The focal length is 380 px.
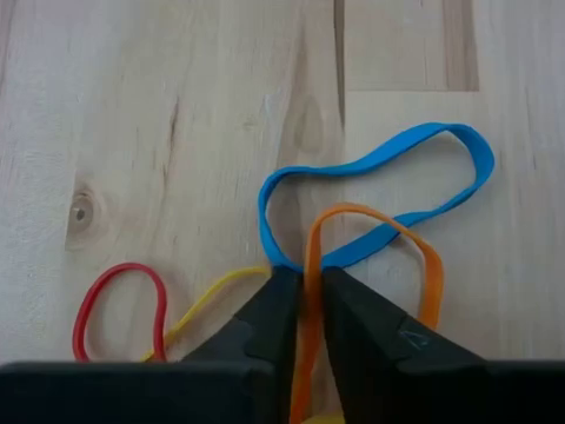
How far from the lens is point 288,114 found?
0.414 feet

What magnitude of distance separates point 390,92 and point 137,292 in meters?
0.103

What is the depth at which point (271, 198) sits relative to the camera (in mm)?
120

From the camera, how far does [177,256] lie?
11.7 cm

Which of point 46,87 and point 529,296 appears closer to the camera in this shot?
point 529,296

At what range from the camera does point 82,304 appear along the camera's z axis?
0.371 feet

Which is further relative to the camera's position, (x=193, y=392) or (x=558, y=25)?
(x=558, y=25)

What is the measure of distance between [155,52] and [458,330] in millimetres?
133

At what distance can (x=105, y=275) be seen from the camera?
0.115 metres

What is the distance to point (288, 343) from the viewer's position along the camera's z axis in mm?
72

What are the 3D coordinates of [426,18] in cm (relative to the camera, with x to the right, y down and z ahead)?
(5.0, -6.7, 13.2)

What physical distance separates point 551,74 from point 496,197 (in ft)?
0.154

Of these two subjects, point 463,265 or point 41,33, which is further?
point 41,33

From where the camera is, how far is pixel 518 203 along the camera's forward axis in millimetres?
117

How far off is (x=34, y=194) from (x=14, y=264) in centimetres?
2.3

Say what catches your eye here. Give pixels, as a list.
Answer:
- orange band (412, 254)

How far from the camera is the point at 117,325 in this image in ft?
0.371

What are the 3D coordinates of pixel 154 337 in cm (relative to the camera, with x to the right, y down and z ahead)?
(-3.7, 3.7, 11.0)
